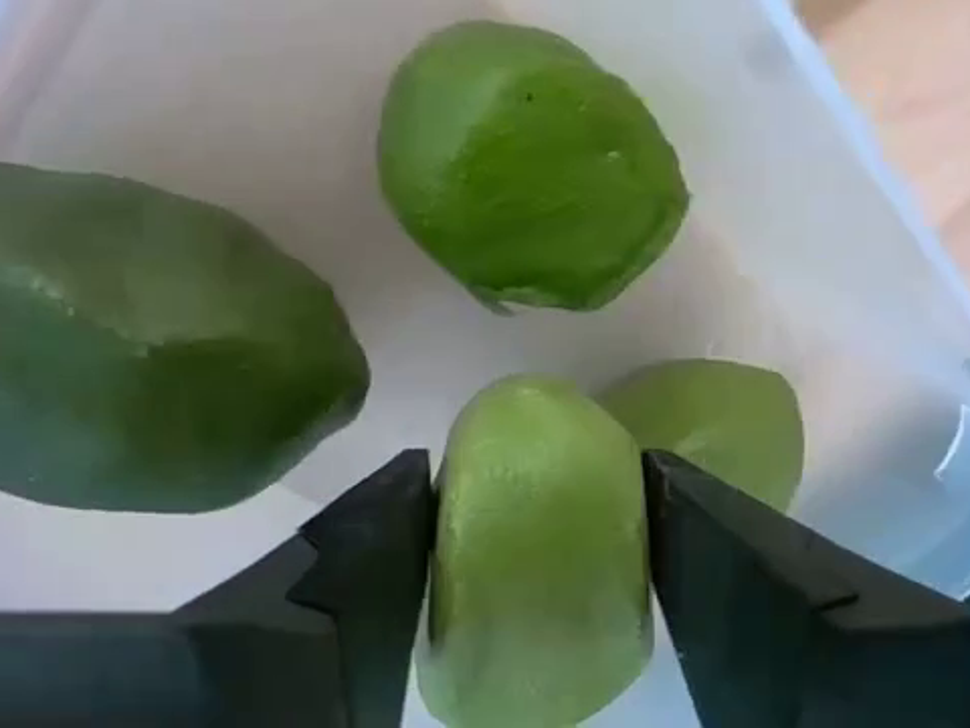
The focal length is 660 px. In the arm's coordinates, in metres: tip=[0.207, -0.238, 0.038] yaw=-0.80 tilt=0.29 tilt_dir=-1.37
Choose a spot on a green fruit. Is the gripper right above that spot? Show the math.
Green fruit: pixel (538, 547)
Where the gripper would land: (543, 483)
Gap right in the picture ≈ -0.008 m
Gap up in the picture ≈ 0.008 m (measured parallel to the ground, though from here the point appears below the landing spot)
Picture right, in the arm's axes = (cos(yaw), sin(yaw)) = (cos(-0.80), sin(-0.80)) = (0.697, -0.717)
Picture up, in the arm's axes = (-sin(yaw), cos(yaw)) = (0.717, 0.697)
Move = gap right × picture right + gap up × picture up = -0.008 × (0.697, -0.717) + 0.008 × (0.717, 0.697) = (0.000, 0.011) m
New position = tip + move = (0.207, -0.238) + (0.000, 0.011) = (0.207, -0.227) m
Distance to move = √(0.000² + 0.011²) = 0.011 m
Lined up (within 0.02 m)? 0.011 < 0.02, so yes
